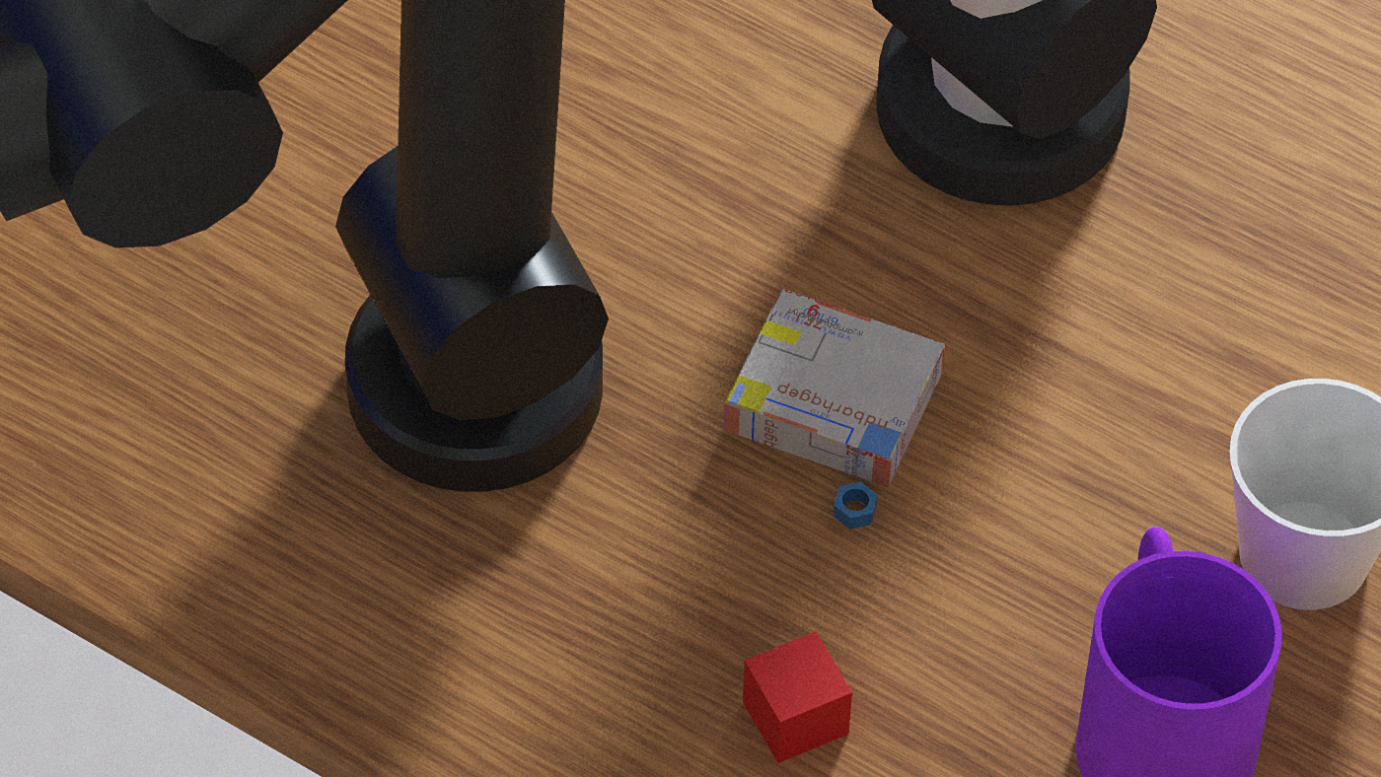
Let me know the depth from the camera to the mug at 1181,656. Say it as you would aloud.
two hundred thirty-six centimetres

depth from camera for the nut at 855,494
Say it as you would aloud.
two hundred forty-three centimetres

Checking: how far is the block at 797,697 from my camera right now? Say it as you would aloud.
two hundred thirty-three centimetres

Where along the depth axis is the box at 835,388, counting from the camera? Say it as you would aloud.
two hundred forty-four centimetres

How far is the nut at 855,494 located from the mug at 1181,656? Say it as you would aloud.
eighteen centimetres

